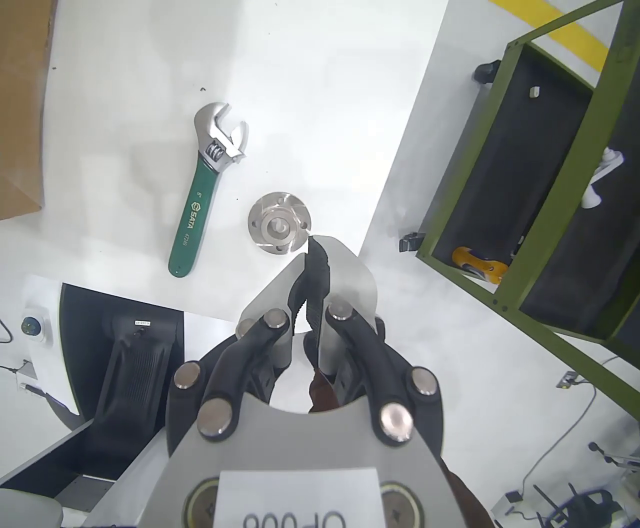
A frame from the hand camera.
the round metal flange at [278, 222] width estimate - 6 cm.
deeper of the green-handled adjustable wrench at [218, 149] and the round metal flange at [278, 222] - The round metal flange.
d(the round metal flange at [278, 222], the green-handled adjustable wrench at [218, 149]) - 8 cm.
